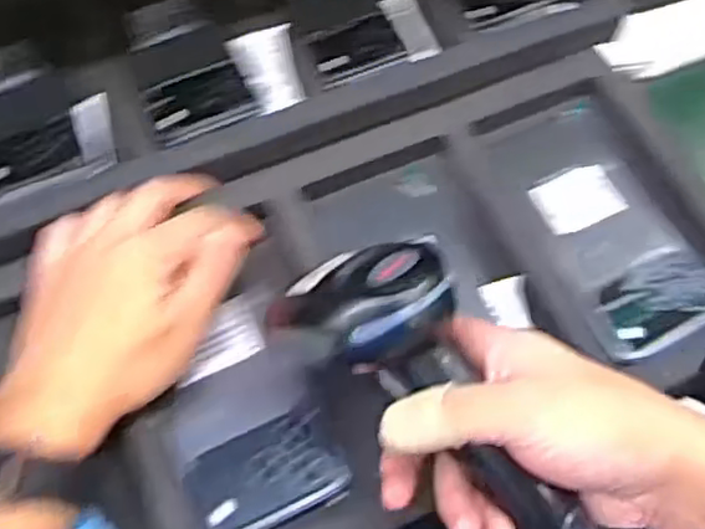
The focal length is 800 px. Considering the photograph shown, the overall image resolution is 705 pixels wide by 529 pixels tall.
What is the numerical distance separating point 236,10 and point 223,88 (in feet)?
0.233

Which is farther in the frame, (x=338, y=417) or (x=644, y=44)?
(x=644, y=44)

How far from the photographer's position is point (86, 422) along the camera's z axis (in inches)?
14.92

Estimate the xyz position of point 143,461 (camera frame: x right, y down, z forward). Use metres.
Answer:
(-0.104, 0.098, 0.418)

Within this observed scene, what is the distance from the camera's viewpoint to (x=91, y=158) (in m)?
0.523

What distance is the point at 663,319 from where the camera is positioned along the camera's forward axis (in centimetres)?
45.0

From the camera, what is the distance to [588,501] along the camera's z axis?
0.343 meters

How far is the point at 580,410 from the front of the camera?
0.306m

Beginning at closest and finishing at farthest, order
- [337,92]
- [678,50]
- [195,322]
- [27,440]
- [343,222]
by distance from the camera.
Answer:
[27,440] < [195,322] < [343,222] < [337,92] < [678,50]

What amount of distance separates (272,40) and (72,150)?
15.4 centimetres

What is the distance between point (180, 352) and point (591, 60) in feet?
1.072

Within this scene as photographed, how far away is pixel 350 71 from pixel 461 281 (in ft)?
0.582

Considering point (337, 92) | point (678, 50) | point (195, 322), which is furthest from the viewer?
point (678, 50)

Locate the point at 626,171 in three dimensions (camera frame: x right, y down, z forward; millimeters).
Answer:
(174, -59, 490)

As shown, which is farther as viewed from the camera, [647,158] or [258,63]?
[258,63]

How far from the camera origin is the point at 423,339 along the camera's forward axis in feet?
1.103

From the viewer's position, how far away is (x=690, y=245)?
47.0 cm

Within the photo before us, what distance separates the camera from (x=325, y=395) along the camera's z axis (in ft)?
1.397

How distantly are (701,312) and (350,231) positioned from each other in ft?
0.691

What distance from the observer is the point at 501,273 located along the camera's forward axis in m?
0.471

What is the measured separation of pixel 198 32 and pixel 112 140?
98mm

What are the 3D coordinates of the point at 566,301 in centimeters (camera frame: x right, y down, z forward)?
(12.7, 2.1, 46.4)

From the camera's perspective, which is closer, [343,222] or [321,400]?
[321,400]
